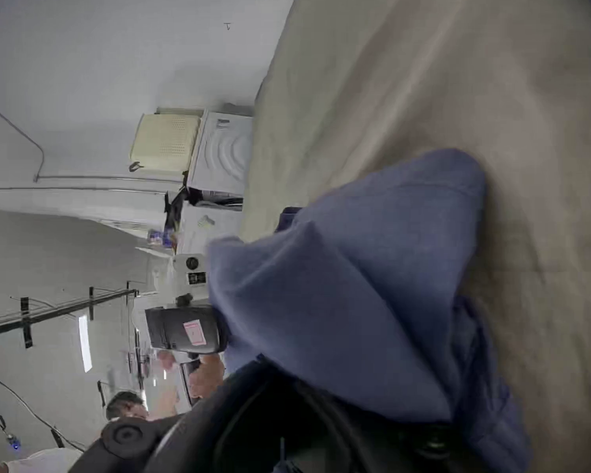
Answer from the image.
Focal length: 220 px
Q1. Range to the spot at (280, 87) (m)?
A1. About 0.397 m

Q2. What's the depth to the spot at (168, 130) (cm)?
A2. About 127.8 cm

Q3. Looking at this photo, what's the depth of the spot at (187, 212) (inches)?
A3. About 44.3 in

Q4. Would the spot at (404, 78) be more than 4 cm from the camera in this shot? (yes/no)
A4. Yes

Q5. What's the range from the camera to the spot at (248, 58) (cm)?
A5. About 95.8 cm

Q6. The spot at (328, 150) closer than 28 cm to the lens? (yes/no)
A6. Yes

